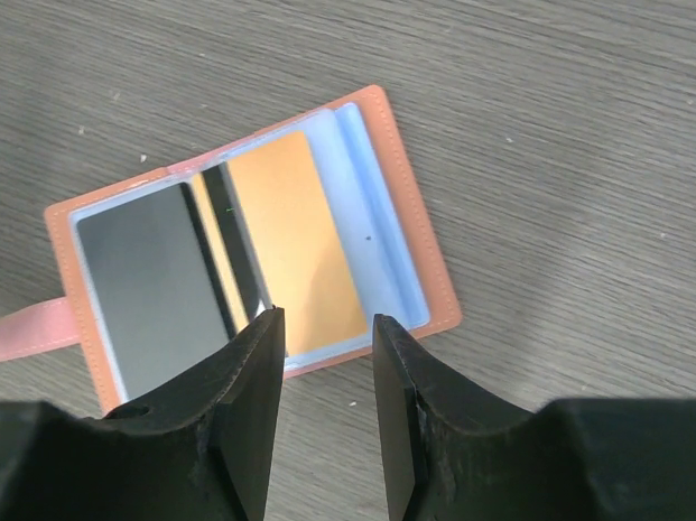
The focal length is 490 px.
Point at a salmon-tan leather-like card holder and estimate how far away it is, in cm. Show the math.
Location: (282, 221)
Edge pixels: (75, 322), (423, 202)
Apparent span = sqrt((423 - 75)^2 + (322 - 202)^2) = 368 px
Physical span: about 16.1 cm
Distance from the camera = focal length * physical span / apparent span = 490 * 16.1 / 368 = 21.4 cm
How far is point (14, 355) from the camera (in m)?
0.23
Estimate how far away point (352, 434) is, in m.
0.20
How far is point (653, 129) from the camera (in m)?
0.19
